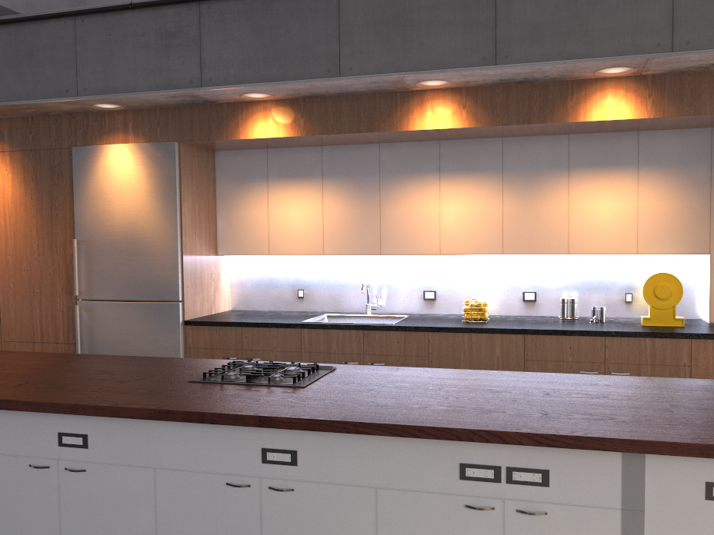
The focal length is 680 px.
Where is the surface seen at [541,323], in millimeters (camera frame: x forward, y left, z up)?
(4936, -1347, -408)

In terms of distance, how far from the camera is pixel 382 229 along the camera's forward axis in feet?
18.0

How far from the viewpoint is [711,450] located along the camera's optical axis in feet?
7.57

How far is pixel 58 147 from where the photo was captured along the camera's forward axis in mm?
5670

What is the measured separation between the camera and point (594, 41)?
13.1ft

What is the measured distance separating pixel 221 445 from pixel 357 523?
68 cm

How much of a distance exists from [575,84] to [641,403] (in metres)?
2.41

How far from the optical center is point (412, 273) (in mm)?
5661

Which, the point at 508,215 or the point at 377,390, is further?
the point at 508,215

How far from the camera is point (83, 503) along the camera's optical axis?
3.21m

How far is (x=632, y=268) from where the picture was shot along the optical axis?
16.9 ft

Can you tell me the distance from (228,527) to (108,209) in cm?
328

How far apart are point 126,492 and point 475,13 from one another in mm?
3304

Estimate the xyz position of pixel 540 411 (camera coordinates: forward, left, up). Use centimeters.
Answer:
(278, -76, -59)

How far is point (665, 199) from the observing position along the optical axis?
15.9ft

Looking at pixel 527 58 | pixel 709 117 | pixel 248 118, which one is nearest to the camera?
pixel 527 58

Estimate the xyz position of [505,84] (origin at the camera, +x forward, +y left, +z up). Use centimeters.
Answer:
(462, -101, 124)

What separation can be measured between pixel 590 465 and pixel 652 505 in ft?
0.84

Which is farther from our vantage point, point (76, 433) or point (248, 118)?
point (248, 118)

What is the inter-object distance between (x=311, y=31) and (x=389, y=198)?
149 centimetres

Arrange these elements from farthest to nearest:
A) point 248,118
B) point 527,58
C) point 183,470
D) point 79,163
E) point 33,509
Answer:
point 79,163 → point 248,118 → point 527,58 → point 33,509 → point 183,470

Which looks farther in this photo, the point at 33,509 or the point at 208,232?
the point at 208,232

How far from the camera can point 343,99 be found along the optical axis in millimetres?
4953
